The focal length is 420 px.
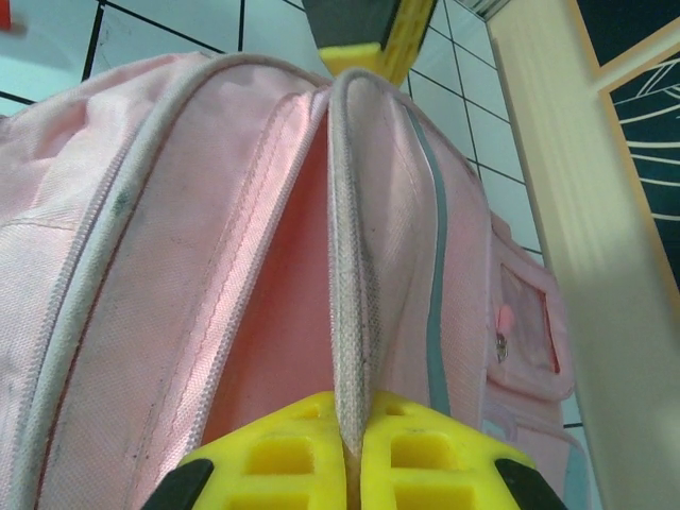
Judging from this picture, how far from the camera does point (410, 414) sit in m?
0.077

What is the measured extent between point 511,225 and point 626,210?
0.427 feet

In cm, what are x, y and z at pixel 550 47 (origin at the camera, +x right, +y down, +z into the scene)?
(30.7, -30.9, 60.5)

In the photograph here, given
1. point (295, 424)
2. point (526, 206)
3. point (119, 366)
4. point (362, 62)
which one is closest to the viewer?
point (295, 424)

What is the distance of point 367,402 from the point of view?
0.073 metres

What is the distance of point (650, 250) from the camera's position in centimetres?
45.8

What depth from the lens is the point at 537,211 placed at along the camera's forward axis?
558mm

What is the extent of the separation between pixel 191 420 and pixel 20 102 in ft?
0.788

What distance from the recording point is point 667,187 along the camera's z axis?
1.501 feet

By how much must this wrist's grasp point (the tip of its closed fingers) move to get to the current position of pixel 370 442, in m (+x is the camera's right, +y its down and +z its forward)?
(0.003, -0.005, -0.025)

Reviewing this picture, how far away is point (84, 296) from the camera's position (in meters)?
0.097

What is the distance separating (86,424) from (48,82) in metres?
0.245

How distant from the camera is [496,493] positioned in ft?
0.179

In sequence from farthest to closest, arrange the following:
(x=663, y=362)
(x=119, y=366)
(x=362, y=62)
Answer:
(x=663, y=362)
(x=362, y=62)
(x=119, y=366)

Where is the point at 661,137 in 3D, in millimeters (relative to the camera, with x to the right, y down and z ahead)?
(365, -138, 471)

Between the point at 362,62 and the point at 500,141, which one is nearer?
the point at 362,62

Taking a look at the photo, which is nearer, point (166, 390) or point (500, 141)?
point (166, 390)

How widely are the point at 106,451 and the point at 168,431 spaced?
0.52 inches

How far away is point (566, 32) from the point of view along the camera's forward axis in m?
0.589

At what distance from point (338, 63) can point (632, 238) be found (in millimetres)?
435

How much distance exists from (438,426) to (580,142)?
585 mm

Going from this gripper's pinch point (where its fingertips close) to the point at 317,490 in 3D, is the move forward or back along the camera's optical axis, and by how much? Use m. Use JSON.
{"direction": "back", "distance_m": 0.037}

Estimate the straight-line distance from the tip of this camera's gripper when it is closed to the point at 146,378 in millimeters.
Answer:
50

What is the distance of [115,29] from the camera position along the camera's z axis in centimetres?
28.9

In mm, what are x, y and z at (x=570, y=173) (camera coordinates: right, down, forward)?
(302, -112, 546)

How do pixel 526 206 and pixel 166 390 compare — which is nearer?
pixel 166 390

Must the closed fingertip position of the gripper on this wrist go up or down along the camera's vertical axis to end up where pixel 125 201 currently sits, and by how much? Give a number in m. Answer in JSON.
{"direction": "up", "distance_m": 0.049}
